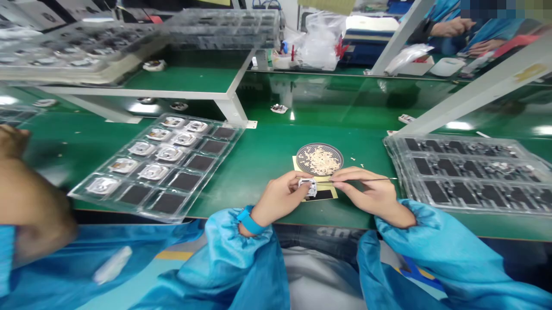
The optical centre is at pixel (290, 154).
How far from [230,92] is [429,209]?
46.5cm

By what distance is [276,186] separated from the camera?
0.798 feet

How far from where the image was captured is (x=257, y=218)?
0.225 meters

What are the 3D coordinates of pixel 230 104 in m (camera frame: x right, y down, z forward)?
(-0.132, -0.146, 0.297)

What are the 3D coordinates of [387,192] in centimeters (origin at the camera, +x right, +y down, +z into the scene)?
(14.7, 7.8, 20.3)

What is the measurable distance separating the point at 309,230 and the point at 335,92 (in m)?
0.860

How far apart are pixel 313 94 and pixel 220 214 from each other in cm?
82.2

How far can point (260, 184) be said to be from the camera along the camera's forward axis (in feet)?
1.025

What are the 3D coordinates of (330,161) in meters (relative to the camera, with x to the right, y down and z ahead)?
(0.100, 0.026, 0.336)

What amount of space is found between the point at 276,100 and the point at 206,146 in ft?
1.943

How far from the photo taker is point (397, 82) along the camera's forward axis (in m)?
0.612

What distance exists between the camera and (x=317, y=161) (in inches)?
13.16

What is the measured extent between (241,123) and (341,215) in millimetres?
377

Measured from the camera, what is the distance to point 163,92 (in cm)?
27.2

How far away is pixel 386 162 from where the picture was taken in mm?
353

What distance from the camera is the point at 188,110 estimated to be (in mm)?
679

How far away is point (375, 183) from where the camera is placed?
0.665 feet
